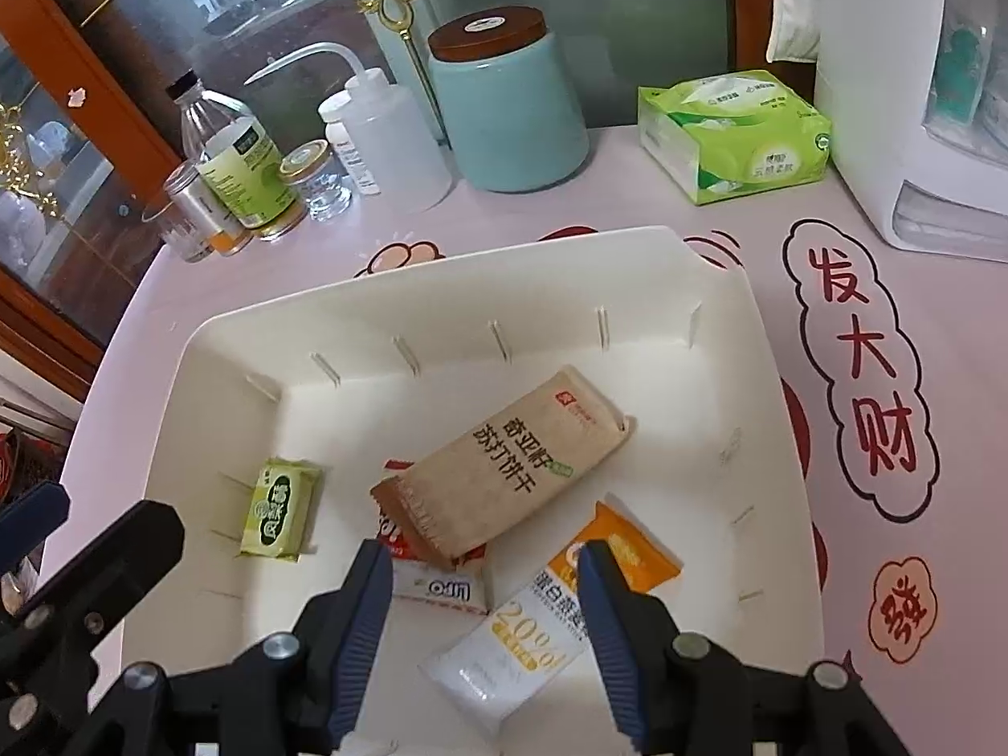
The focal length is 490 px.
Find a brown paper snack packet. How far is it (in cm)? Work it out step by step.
Position in the image: (462, 496)
Edges: (402, 532), (609, 403)
Size in pixels = sqrt((609 - 402)^2 + (532 - 403)^2) = 244 px
Physical size ≈ 12.5 cm
Depth = focal length * physical size / size in pixels = 490 * 12.5 / 244 = 25.1 cm
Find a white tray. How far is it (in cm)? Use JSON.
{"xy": [684, 361], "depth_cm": 26.2}
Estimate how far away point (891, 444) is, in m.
0.209
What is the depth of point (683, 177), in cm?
30.7
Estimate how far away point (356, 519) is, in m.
0.282
